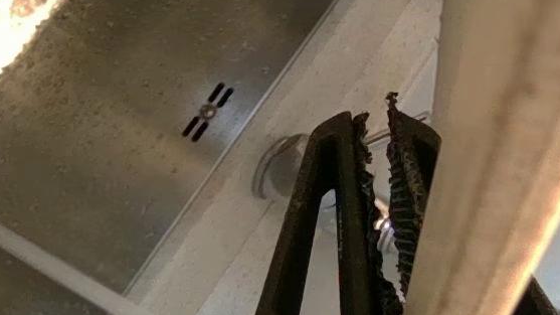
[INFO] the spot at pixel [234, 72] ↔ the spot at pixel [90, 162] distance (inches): 4.9
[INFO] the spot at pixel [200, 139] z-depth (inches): 19.0
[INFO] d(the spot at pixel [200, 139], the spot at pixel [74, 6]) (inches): 6.4
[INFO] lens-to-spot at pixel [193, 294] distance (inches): 19.6
